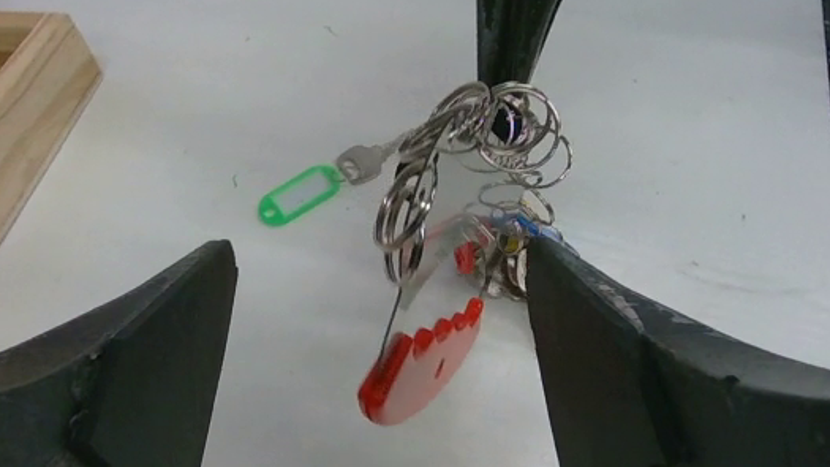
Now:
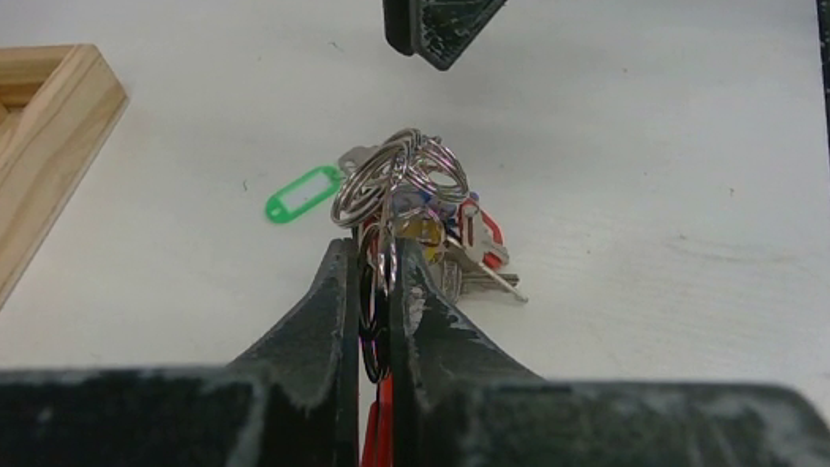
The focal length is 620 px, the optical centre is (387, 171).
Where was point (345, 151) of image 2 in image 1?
[344, 149]
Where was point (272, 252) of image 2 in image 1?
[267, 258]
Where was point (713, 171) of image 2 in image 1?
[725, 195]
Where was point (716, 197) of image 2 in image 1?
[728, 222]
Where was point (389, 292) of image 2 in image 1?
on the gripper
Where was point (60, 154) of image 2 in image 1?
[29, 136]
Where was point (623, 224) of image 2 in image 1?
[635, 246]
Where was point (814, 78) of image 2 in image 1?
[822, 102]
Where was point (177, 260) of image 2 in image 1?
[162, 261]
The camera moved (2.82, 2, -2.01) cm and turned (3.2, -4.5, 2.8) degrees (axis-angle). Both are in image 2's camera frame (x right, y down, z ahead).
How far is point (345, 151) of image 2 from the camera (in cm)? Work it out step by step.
Match in image 1: (344, 149)
Lens distortion: small
Without the rotation = (344, 149) rotated by (-3.2, 4.5, -2.8) degrees = (393, 185)
Parallax in x = 393 - 345 = 48 px
Pixels from centre = 393 - 387 = 6 px
Depth = (focal length × move right - pixels from centre × move ahead) / parallax = (620 × 2.82 - 6 × (-2.01)) / 48 = (1748.4 - (-12.06)) / 48 = 1760.46 / 48 = 36.7 cm
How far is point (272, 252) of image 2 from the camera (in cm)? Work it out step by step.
Match in image 1: (267, 258)
Lens distortion: small
Without the rotation = (267, 258) rotated by (-3.2, 4.5, -2.8) degrees = (321, 297)
Parallax in x = 321 - 272 = 49 px
Pixels from centre = 321 - 387 = -66 px
Depth = (focal length × move right - pixels from centre × move ahead) / parallax = (620 × 2.82 - (-66) × (-2.01)) / 49 = (1748.4 - 132.66) / 49 = 1615.74 / 49 = 33.0 cm
